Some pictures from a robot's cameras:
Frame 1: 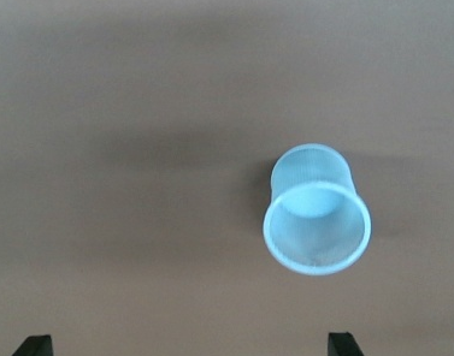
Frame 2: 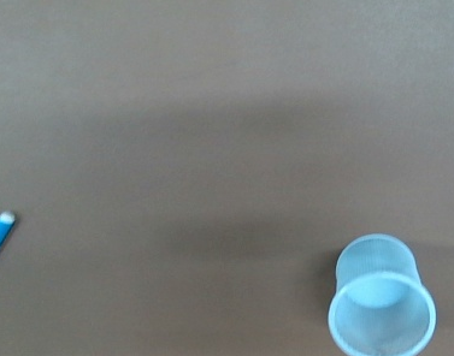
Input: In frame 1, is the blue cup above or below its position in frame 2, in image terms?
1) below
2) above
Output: 2
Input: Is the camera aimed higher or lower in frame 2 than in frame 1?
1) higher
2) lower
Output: 1
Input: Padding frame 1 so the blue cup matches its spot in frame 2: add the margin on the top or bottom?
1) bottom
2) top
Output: 2
